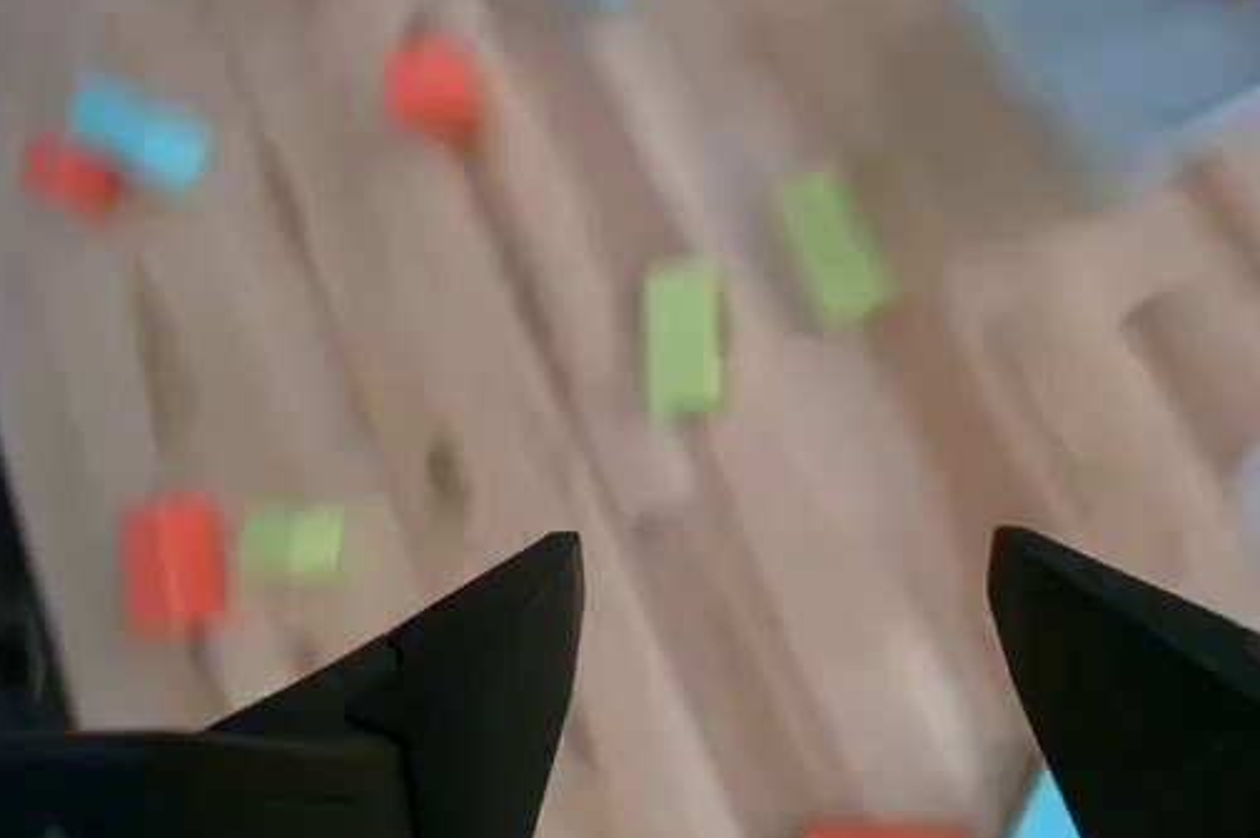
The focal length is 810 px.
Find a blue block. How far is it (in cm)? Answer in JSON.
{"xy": [130, 125], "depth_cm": 42.1}
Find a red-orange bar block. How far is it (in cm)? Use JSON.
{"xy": [173, 547], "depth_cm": 38.8}
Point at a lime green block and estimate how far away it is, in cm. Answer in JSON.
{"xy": [844, 283], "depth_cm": 34.0}
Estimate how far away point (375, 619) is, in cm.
38.3
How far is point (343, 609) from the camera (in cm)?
38.8
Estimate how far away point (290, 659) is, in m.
0.392
